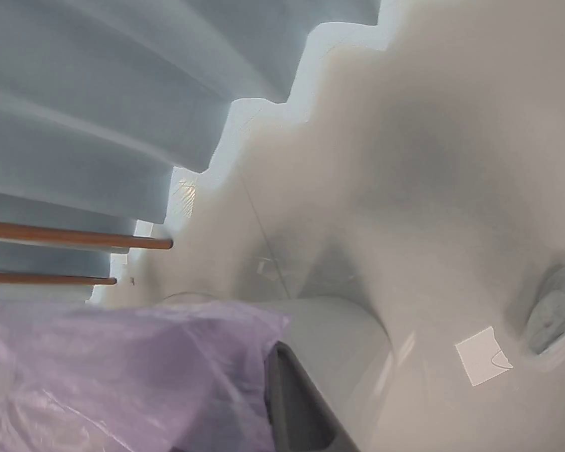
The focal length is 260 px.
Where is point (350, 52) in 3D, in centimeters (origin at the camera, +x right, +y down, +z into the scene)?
(11.3, -27.7, 36.4)

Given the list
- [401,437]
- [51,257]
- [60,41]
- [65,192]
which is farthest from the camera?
[51,257]

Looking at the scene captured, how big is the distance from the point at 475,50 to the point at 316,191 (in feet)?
0.998

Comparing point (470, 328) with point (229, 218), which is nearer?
point (470, 328)

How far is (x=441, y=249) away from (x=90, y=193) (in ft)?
1.824

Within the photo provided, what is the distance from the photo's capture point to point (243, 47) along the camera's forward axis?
28.8 centimetres

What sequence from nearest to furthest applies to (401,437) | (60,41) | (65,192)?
(60,41), (401,437), (65,192)

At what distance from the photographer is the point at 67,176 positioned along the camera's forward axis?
1.166ft

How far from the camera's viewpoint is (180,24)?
237 millimetres

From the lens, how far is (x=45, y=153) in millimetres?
314

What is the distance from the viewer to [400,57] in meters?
0.319

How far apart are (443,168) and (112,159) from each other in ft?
1.743

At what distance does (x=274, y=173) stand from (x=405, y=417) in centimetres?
40.3

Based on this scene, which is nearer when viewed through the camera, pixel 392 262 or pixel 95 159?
pixel 392 262

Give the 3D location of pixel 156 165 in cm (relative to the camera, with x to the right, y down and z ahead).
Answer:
(-26.3, -12.6, 49.9)

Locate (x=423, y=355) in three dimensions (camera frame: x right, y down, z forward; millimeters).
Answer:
(172, 157, 276)

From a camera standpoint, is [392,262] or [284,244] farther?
[284,244]

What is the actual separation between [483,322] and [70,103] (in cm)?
56.0

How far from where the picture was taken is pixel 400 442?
26.9 cm

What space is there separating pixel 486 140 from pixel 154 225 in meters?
0.678

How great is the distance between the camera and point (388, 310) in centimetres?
30.8

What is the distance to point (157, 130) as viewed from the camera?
0.366 m

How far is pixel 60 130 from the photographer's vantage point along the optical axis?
1.057 feet
